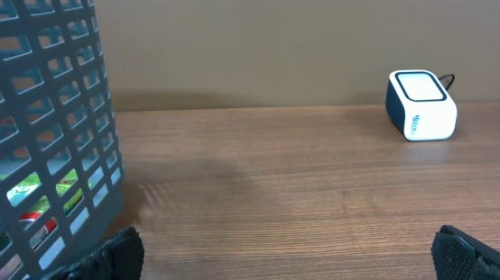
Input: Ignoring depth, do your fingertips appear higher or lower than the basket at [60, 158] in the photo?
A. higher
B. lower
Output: B.
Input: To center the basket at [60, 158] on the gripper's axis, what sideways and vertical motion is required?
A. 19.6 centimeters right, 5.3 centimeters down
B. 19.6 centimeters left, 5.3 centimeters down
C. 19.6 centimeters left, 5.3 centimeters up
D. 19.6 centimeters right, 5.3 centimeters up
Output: B.
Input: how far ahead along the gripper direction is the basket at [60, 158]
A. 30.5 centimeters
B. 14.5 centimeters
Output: B.
